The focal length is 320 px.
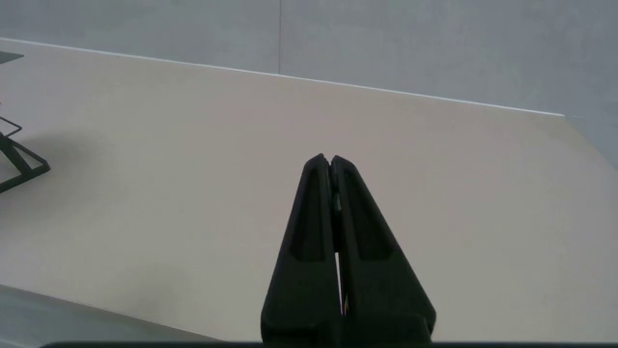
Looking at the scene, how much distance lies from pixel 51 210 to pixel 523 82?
33.77 inches

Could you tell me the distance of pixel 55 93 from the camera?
57.4 centimetres

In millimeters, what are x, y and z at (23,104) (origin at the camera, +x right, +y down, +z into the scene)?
(-492, -119, 544)

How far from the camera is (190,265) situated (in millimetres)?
333

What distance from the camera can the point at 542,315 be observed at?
1.027 feet

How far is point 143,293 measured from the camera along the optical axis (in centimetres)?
30.9

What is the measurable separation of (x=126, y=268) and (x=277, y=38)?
570mm

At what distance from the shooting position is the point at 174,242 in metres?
0.353

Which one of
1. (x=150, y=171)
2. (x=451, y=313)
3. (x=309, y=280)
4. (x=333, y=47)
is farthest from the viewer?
(x=333, y=47)

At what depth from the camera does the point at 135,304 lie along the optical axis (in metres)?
0.302

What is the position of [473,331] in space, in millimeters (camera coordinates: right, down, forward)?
(159, 150, 298)

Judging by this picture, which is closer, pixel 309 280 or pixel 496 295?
pixel 309 280

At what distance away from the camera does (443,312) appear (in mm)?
309

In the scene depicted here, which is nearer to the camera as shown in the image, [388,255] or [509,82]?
[388,255]

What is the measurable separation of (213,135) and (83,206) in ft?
0.646

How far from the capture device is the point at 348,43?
68.6 centimetres

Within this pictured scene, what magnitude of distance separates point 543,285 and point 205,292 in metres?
0.357
